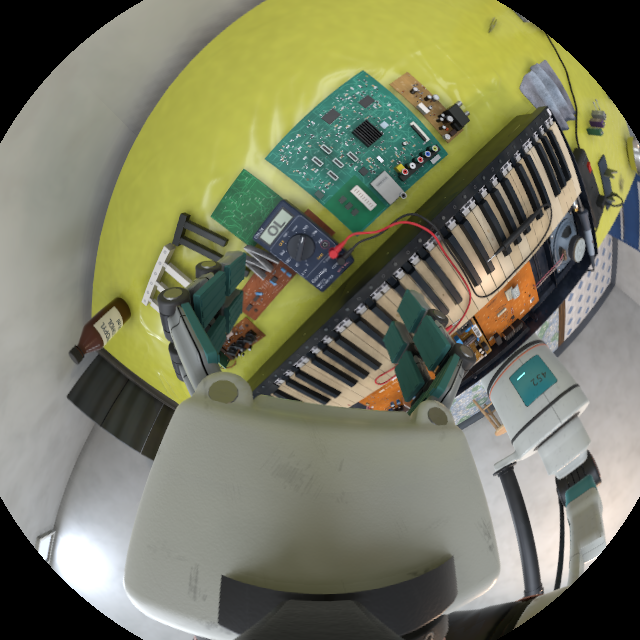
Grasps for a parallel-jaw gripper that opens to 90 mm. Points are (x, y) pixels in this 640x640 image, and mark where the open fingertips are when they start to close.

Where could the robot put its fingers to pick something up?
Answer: [[416, 115], [442, 96]]

